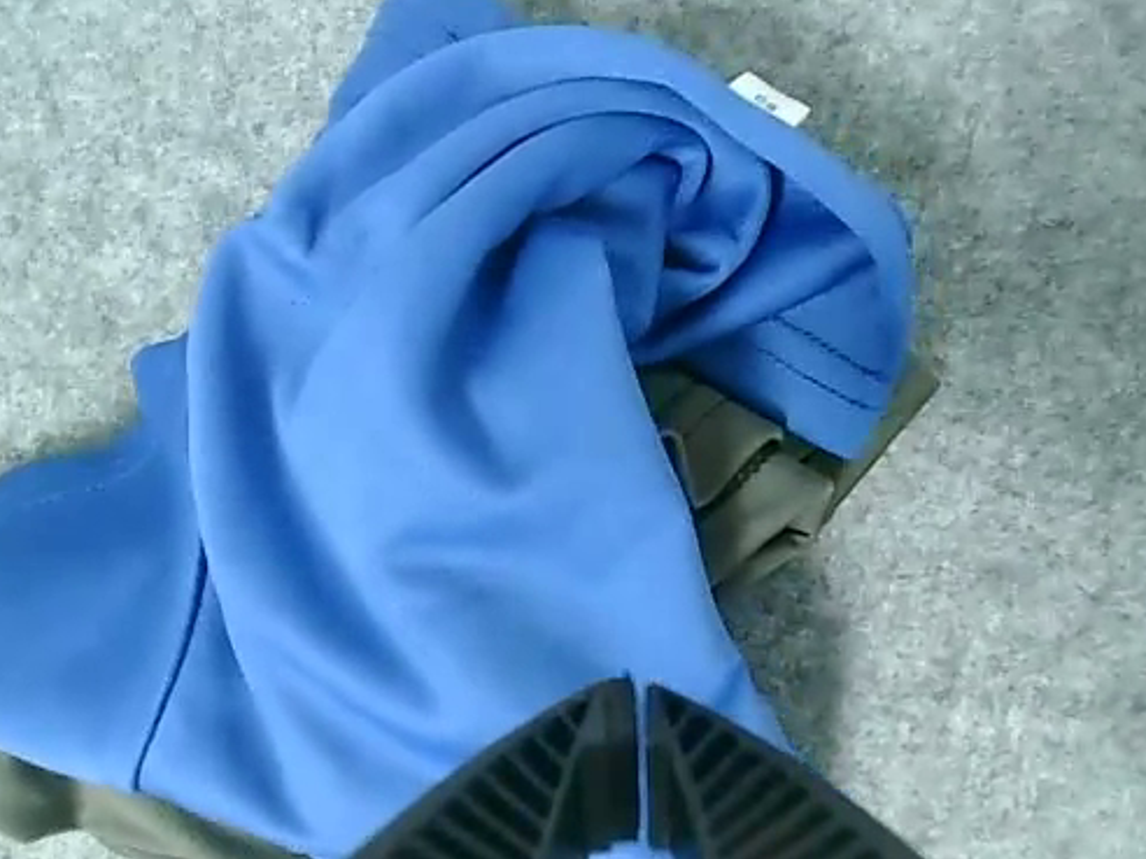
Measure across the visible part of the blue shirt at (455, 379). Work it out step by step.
True span ≈ 15.1 cm
Edge pixels: (294, 848), (578, 27)
Apparent span = √((578 − 294)² + (848 − 27)²) = 869 px
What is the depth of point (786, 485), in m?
0.21
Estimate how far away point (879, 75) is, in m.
0.23
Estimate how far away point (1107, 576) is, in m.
0.23
